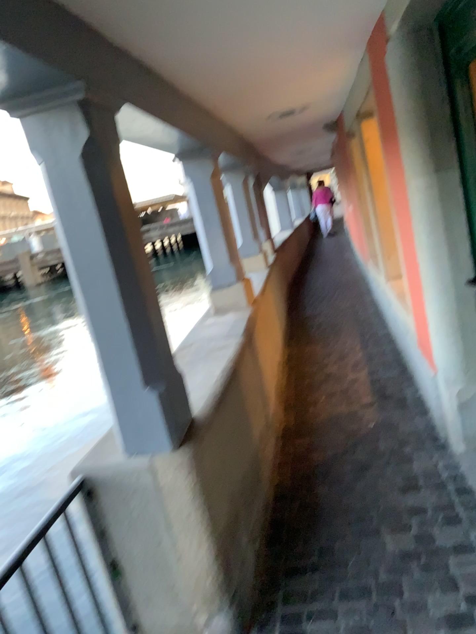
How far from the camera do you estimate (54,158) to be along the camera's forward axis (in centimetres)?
157

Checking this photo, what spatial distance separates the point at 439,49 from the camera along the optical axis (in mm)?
2180

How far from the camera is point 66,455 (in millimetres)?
1798

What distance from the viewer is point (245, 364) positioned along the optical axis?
2.56 m

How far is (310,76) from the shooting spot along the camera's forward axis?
3473 mm

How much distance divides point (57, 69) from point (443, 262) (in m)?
1.86

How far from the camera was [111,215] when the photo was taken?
160 centimetres

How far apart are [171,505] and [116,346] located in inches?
22.2

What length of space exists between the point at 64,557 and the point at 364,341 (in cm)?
334

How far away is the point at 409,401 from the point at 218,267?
1544mm

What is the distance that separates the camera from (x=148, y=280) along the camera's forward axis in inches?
66.8

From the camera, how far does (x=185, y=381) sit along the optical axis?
2.27 meters

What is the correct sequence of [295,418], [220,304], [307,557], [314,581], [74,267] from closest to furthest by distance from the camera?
[74,267] → [314,581] → [307,557] → [295,418] → [220,304]

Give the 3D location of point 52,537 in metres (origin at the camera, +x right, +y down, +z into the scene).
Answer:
(-0.53, 0.66, 1.53)

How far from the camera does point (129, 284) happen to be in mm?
1643

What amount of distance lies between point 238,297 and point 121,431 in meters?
1.99

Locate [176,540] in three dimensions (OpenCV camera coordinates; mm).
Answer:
(-206, 781, 1800)

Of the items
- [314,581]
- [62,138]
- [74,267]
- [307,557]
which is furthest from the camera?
[307,557]

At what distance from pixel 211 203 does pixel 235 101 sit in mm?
691

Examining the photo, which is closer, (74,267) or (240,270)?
(74,267)

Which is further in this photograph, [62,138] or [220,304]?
[220,304]

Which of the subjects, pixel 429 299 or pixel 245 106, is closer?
pixel 429 299

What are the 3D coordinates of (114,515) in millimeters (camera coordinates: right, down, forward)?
(-420, 702, 1812)
